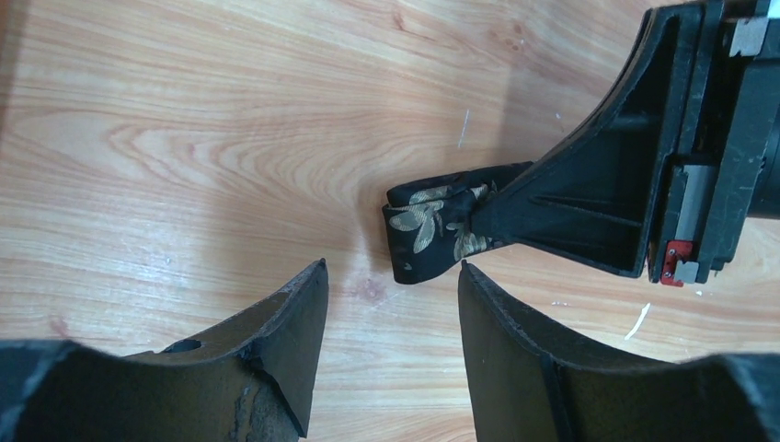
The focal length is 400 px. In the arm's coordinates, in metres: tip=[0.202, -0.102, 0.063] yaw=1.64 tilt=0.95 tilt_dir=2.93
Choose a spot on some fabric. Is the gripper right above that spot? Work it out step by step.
Fabric: pixel (434, 203)
Where the gripper would land: (350, 258)
Gap right in the picture ≈ 0.030 m
Gap up in the picture ≈ 0.028 m
Picture right, in the arm's axes = (cos(yaw), sin(yaw)) = (cos(1.64), sin(1.64)) = (-0.069, 0.998)
Picture up, in the arm's axes = (-sin(yaw), cos(yaw)) = (-0.998, -0.069)
Move = gap right × picture right + gap up × picture up = 0.030 × (-0.069, 0.998) + 0.028 × (-0.998, -0.069) = (-0.030, 0.028) m
New position = tip + move = (0.202, -0.102) + (-0.030, 0.028) = (0.172, -0.074) m
Length of the move = √((-0.030)² + 0.028²) = 0.041 m
Lined up (within 0.02 m)? 0.041 ≥ 0.02, so no
